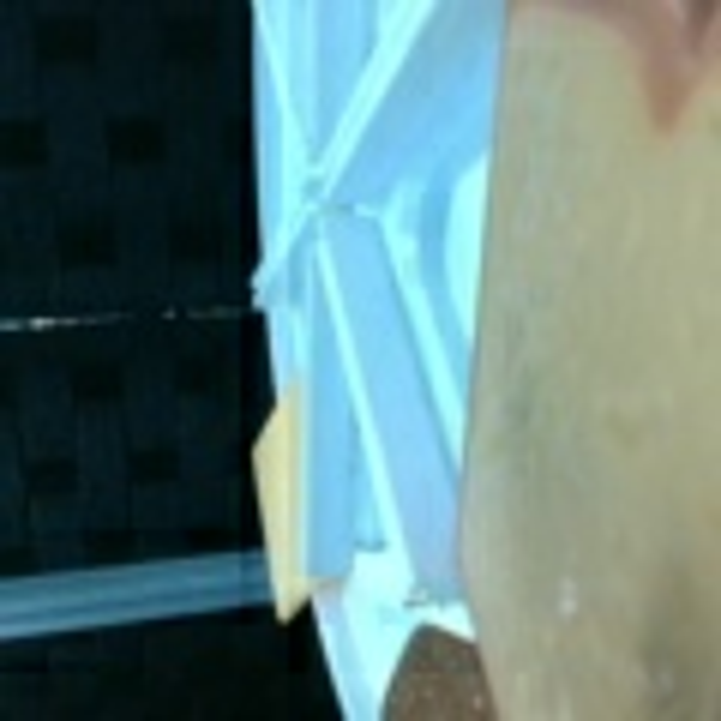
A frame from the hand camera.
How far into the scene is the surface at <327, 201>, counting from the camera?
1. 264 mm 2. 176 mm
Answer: 2.
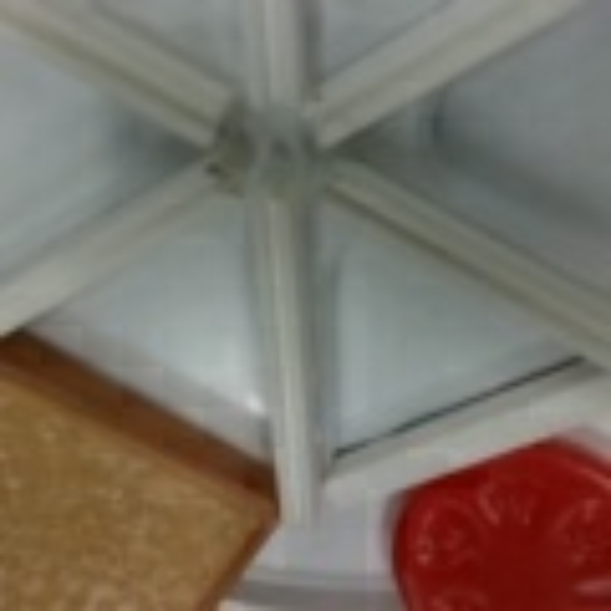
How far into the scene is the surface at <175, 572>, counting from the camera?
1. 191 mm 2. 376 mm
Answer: 1.
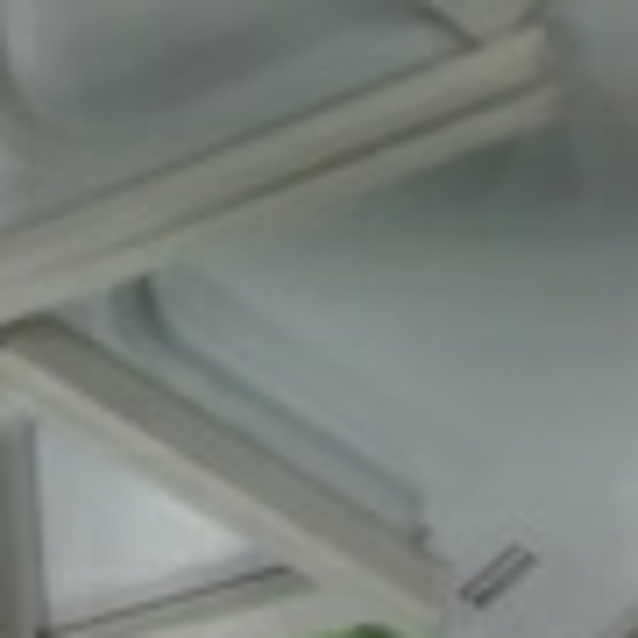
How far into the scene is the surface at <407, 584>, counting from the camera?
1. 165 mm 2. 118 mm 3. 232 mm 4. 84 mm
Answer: 1.
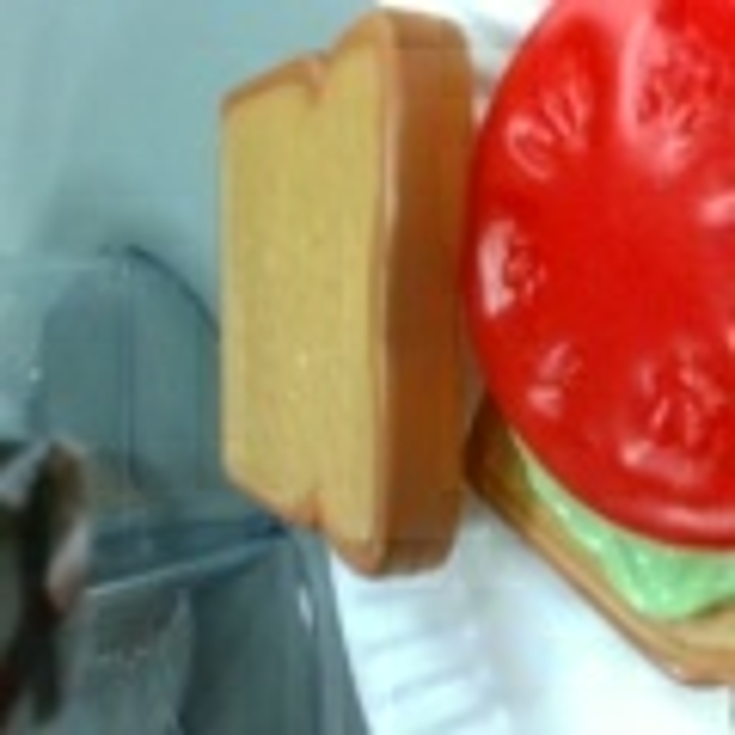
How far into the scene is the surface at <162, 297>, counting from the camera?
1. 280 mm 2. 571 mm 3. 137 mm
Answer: 1.
